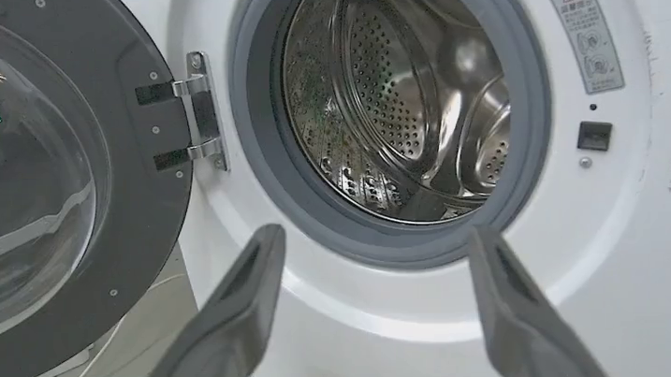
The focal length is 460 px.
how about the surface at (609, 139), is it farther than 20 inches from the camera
No.
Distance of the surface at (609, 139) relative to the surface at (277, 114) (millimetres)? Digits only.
364
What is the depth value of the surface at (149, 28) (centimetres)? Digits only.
52.2
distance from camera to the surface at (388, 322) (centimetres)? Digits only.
51.5
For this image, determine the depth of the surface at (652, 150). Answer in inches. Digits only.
11.9
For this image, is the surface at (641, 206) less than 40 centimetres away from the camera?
Yes.
